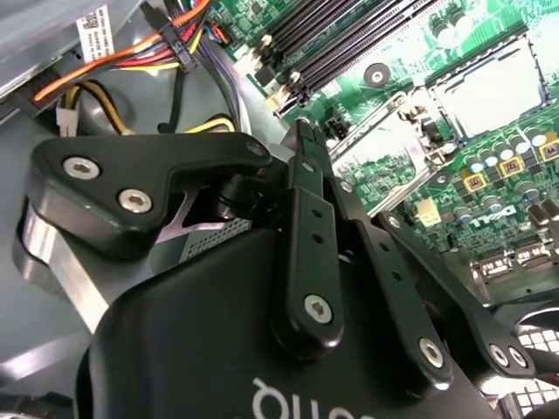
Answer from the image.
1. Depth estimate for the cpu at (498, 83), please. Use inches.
6.0in, roughly.
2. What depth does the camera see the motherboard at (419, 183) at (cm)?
Roughly 18.7cm from the viewpoint.
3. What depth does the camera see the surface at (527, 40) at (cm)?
Close to 14.2cm.
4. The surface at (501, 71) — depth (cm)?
Maybe 14.9cm.
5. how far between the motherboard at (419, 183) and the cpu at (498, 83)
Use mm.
Approximately 59mm.
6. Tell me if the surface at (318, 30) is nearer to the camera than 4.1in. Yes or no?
no
